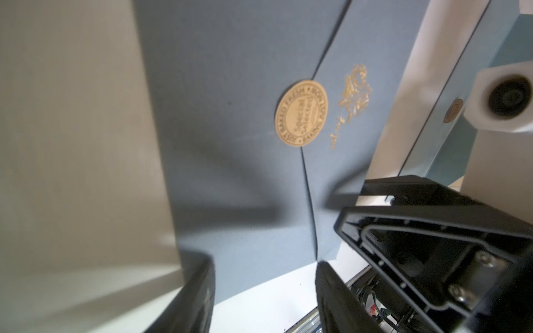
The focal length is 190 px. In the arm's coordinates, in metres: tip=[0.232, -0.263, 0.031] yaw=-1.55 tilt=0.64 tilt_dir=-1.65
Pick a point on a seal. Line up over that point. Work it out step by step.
Seal: pixel (301, 112)
Spot straight below the gripper: (248, 246)
Offset right in the picture ~ 0.026 m
Offset up in the picture ~ 0.070 m
Picture right, in the arm's axes = (cos(yaw), sin(yaw)) = (cos(-1.55), sin(-1.55)) = (0.021, -1.000)
Picture up, in the arm's axes = (-sin(yaw), cos(yaw)) = (1.000, 0.021)
Move = offset right * picture right + offset up * picture up = 0.026 * (0.021, -1.000) + 0.070 * (1.000, 0.021) = (0.071, -0.025) m
New position = tip + move = (0.232, -0.263) + (0.071, -0.025) = (0.303, -0.288) m
Length of the move = sqrt(0.071**2 + (-0.025)**2) = 0.075 m
Lined up already (within 0.02 m)? 0.075 >= 0.02, so no
